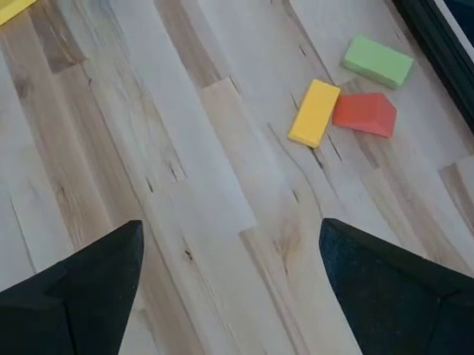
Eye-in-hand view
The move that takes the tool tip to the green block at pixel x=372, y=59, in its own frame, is 15.6 cm to the right, 5.8 cm up and 23.7 cm forward.
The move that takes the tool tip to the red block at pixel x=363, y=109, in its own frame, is 14.2 cm to the right, 1.3 cm up and 21.1 cm forward.
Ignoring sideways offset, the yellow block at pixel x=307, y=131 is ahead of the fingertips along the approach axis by 20.6 cm.
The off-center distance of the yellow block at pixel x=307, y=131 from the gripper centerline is 8.9 cm to the right.
